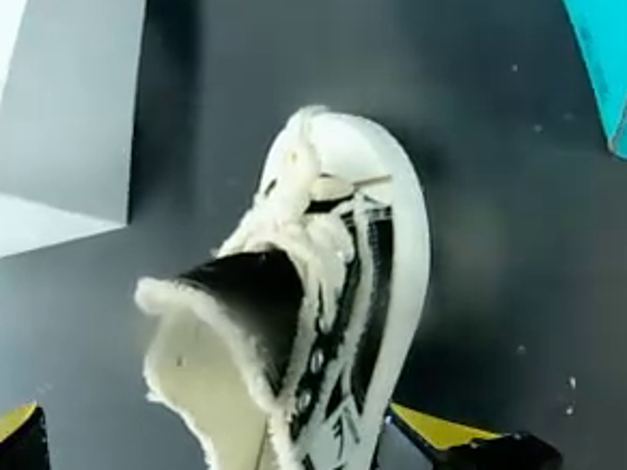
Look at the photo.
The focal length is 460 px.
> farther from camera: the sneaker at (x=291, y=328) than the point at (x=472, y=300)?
No.
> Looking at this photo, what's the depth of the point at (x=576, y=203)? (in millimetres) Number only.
221
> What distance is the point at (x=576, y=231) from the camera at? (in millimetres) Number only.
219
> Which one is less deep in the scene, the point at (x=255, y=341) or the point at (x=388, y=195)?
point at (x=255, y=341)
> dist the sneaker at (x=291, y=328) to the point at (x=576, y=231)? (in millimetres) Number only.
163
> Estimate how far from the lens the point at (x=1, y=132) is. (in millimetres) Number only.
273
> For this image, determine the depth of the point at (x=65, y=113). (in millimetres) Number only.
330
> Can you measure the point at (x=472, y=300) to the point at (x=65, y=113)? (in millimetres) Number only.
336
